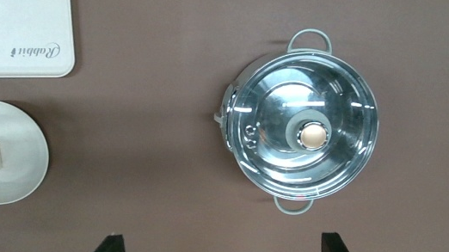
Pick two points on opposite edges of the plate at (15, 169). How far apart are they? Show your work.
True span ≈ 19.0 cm
Opposite edges: (9, 104), (9, 203)
Span in pixels = 203 - 104 = 99 px
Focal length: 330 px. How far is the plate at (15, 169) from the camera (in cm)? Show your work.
Depth = focal length × true span / span in pixels = 330 × 19.0 / 99 = 63.3 cm
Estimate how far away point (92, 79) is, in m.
0.619
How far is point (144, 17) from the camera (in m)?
0.606
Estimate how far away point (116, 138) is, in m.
0.641
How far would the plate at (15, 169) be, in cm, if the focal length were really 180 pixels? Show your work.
Depth = focal length × true span / span in pixels = 180 × 19.0 / 99 = 34.5 cm
